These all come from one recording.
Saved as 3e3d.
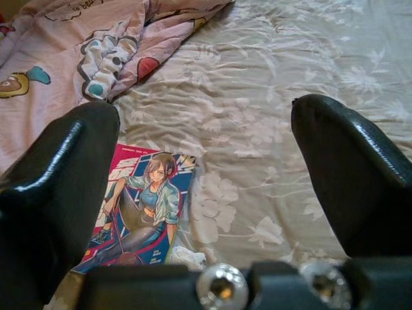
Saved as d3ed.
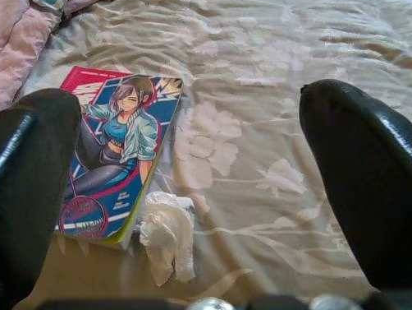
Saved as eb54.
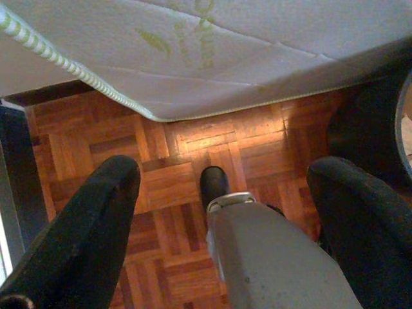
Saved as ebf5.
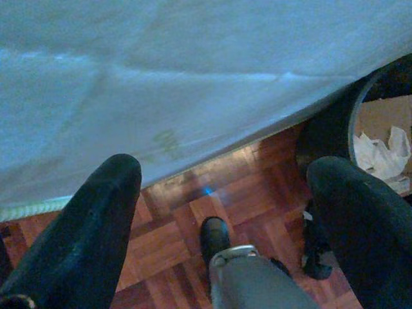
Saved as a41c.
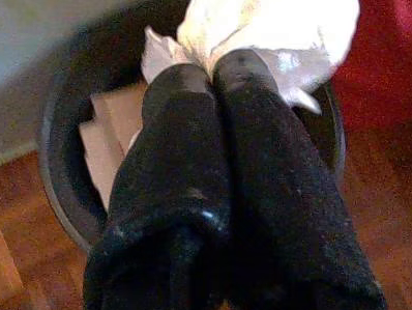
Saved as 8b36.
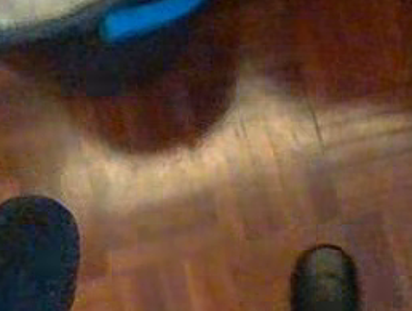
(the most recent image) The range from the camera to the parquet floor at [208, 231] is 0.64 metres.
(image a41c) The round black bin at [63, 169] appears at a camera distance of 0.40 metres.
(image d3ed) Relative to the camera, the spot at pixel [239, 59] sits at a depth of 0.43 metres.
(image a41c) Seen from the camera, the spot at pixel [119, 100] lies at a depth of 0.49 metres.
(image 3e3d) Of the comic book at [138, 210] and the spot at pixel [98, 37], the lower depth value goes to the comic book at [138, 210].
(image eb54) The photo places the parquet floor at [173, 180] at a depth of 0.64 metres.
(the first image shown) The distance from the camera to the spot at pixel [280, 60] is 0.59 metres.
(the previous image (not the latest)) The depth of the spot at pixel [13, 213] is 0.66 metres.
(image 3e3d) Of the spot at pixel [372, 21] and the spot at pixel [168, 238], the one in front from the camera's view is the spot at pixel [168, 238].
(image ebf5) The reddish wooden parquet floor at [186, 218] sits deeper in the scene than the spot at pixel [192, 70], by 0.51 metres.
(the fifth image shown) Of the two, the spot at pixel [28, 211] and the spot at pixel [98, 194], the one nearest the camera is the spot at pixel [98, 194].
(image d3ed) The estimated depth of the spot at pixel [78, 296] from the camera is 0.28 metres.
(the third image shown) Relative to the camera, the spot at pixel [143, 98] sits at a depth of 0.37 metres.
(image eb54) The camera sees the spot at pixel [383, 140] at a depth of 0.39 metres.
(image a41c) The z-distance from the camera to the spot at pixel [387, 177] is 0.69 metres.
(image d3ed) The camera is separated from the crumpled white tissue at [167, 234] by 0.28 metres.
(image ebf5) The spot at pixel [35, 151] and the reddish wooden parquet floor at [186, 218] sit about 0.53 metres from each other.
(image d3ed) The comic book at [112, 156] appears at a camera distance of 0.32 metres.
